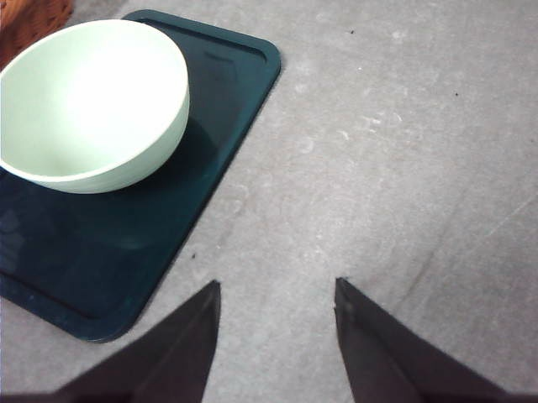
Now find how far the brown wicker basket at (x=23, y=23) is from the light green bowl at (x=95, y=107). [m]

0.103m

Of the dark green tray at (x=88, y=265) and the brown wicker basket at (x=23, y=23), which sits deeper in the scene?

The brown wicker basket

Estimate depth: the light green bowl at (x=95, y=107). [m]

0.300m

